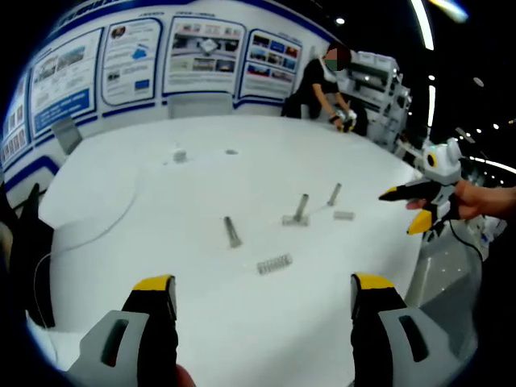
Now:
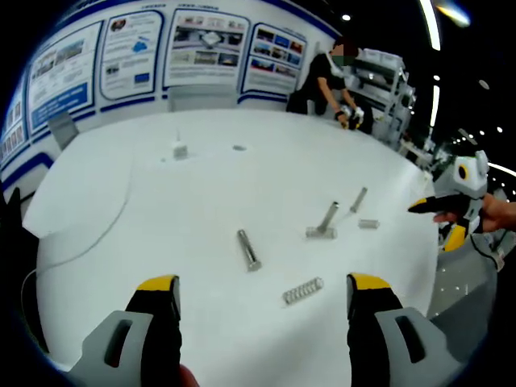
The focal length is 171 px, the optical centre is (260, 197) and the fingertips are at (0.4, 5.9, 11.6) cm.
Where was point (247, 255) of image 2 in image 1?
[231, 235]
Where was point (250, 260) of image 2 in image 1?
[233, 239]
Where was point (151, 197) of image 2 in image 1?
[155, 194]
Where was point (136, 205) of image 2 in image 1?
[140, 203]
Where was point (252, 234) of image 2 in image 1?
[236, 220]
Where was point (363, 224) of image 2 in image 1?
[337, 215]
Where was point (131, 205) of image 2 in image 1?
[136, 203]
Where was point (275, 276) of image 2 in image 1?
[252, 252]
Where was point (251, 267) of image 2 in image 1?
[234, 244]
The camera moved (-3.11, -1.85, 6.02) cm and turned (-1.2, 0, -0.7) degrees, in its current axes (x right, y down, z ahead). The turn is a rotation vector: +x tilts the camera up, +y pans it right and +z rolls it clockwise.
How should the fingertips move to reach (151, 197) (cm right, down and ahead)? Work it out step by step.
Same point in image 1: (155, 194)
Lens distortion: too large to triangulate
Estimated depth ~ 25.4 cm
Right of the camera ~ -19.1 cm
Down from the camera ~ 0.1 cm
Offset = (right, down, depth) - fingertips = (-19.1, 0.1, 25.4) - (0.4, 5.9, 11.6) = (-19.5, -5.8, 13.8) cm
Between the fingers? no
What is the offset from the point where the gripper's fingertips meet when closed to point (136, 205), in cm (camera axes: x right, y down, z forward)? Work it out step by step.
Same point in image 1: (140, 203)
Lens distortion: too large to triangulate
Estimated depth ~ 23.3 cm
Right of the camera ~ -20.9 cm
Down from the camera ~ 1.3 cm
Offset = (right, down, depth) - fingertips = (-20.9, 1.3, 23.3) - (0.4, 5.9, 11.6) = (-21.3, -4.6, 11.7) cm
Between the fingers? no
